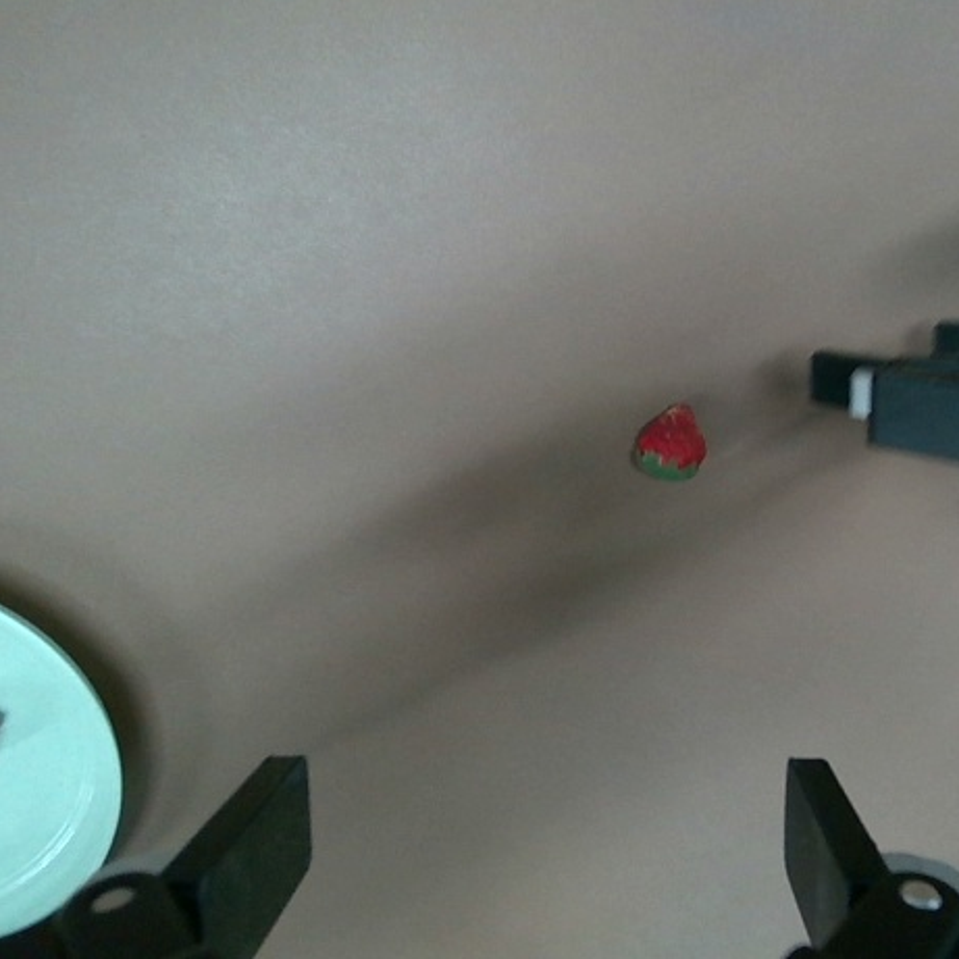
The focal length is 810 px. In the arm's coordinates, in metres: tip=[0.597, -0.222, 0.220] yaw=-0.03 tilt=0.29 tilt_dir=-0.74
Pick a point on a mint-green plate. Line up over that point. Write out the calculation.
Mint-green plate: pixel (23, 824)
Where the gripper would land: (471, 477)
Gap right in the picture ~ -0.209 m
Gap up in the picture ~ -0.139 m
Picture right, in the arm's axes = (cos(yaw), sin(yaw)) = (cos(-0.03), sin(-0.03)) = (1.000, -0.030)
Picture up, in the arm's axes = (-sin(yaw), cos(yaw)) = (0.030, 1.000)
Move = gap right * picture right + gap up * picture up = -0.209 * (1.000, -0.030) + (-0.139) * (0.030, 1.000) = (-0.213, -0.133) m
Target = tip + move = (0.597, -0.222) + (-0.213, -0.133) = (0.384, -0.355) m
Length of the move = sqrt((-0.213)**2 + (-0.133)**2) = 0.251 m
Lined up to begin with (within 0.02 m)? 0.251 >= 0.02, so no
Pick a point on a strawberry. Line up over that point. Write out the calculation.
Strawberry: pixel (670, 444)
Where the gripper would land: (471, 477)
Gap right in the picture ~ 0.091 m
Gap up in the picture ~ 0.014 m
Picture right, in the arm's axes = (cos(yaw), sin(yaw)) = (cos(-0.03), sin(-0.03)) = (1.000, -0.030)
Picture up, in the arm's axes = (-sin(yaw), cos(yaw)) = (0.030, 1.000)
Move = gap right * picture right + gap up * picture up = 0.091 * (1.000, -0.030) + 0.014 * (0.030, 1.000) = (0.091, 0.011) m
Target = tip + move = (0.597, -0.222) + (0.091, 0.011) = (0.688, -0.211) m
Length of the move = sqrt(0.091**2 + 0.011**2) = 0.092 m
Lined up to begin with (within 0.02 m)? 0.092 >= 0.02, so no
